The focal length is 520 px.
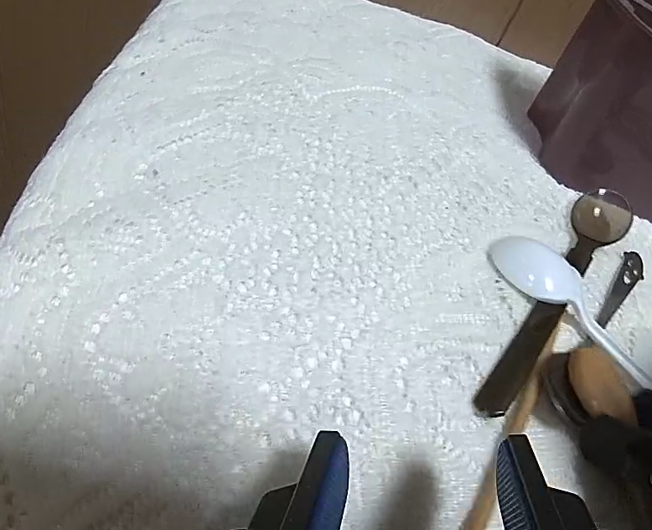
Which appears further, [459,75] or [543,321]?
[459,75]

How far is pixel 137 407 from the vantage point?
0.449ft

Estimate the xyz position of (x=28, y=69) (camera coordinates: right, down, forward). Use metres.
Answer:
(-0.281, -0.182, 0.396)

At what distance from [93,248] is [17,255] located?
29 millimetres

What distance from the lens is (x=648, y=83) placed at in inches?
8.13

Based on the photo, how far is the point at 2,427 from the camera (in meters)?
0.12

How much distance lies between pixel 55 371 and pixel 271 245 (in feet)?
0.28

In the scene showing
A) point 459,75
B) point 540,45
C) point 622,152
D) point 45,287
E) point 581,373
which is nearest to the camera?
point 45,287

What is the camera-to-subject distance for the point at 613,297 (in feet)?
0.71

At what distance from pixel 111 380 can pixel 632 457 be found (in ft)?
0.54

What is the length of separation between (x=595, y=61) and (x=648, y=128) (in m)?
0.05

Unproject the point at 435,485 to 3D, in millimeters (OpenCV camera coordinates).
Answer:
(31, 66, 143)

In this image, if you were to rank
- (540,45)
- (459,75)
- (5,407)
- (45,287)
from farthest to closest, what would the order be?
(540,45)
(459,75)
(45,287)
(5,407)

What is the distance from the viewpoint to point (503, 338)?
7.27 inches

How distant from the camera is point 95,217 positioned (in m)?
0.17

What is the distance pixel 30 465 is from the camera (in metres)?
0.12

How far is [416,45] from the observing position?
32.0cm

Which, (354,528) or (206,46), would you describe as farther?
(206,46)

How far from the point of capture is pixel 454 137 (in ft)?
0.86

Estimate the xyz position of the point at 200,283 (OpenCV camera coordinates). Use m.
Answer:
(-0.042, 0.006, 0.168)

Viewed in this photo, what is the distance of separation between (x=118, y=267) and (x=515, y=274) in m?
0.16

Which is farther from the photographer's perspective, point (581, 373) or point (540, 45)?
point (540, 45)

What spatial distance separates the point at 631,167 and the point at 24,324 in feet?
0.96
